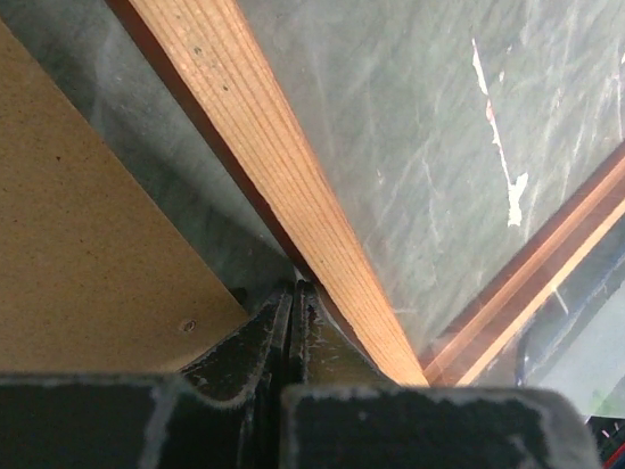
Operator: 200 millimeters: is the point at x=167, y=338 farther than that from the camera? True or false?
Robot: false
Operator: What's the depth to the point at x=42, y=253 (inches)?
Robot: Estimated at 3.7 inches.
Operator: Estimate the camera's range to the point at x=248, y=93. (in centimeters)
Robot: Depth: 9.7 centimeters.
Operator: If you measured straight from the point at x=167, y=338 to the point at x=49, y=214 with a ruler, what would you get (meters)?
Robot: Around 0.047 meters.
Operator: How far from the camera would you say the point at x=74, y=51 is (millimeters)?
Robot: Somewhere near 85 millimeters.
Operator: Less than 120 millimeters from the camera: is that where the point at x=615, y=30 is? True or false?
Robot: false
